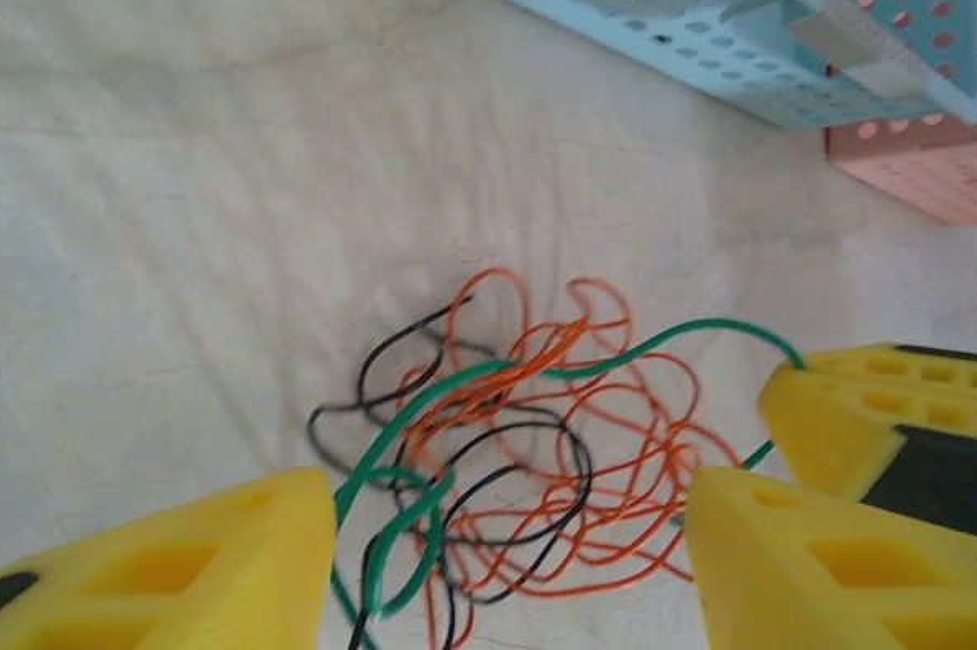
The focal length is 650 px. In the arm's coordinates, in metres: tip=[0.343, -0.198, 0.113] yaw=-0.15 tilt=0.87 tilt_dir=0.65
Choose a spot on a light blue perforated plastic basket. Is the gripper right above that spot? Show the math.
Light blue perforated plastic basket: at (833, 13)
Spot straight below the gripper: (275, 433)
Gap right in the picture ≈ 0.125 m
Gap up in the picture ≈ 0.117 m
Picture right, in the arm's axes = (cos(yaw), sin(yaw)) = (cos(-0.15), sin(-0.15)) = (0.989, -0.149)
Picture up, in the arm's axes = (-sin(yaw), cos(yaw)) = (0.149, 0.989)
Move = gap right × picture right + gap up × picture up = 0.125 × (0.989, -0.149) + 0.117 × (0.149, 0.989) = (0.141, 0.097) m
New position = tip + move = (0.343, -0.198) + (0.141, 0.097) = (0.484, -0.101) m
Distance to move = √(0.141² + 0.097²) = 0.171 m
Lined up (within 0.02 m)? 0.171 ≥ 0.02, so no
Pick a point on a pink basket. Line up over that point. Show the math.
Pink basket: at (967, 174)
Spot straight below the gripper: (275, 433)
Gap right in the picture ≈ 0.329 m
Gap up in the picture ≈ 0.105 m
Picture right, in the arm's axes = (cos(yaw), sin(yaw)) = (cos(-0.15), sin(-0.15)) = (0.989, -0.149)
Picture up, in the arm's axes = (-sin(yaw), cos(yaw)) = (0.149, 0.989)
Move = gap right × picture right + gap up × picture up = 0.329 × (0.989, -0.149) + 0.105 × (0.149, 0.989) = (0.341, 0.055) m
New position = tip + move = (0.343, -0.198) + (0.341, 0.055) = (0.684, -0.143) m
Distance to move = √(0.341² + 0.055²) = 0.345 m
Lined up already (within 0.02 m)? 0.345 ≥ 0.02, so no
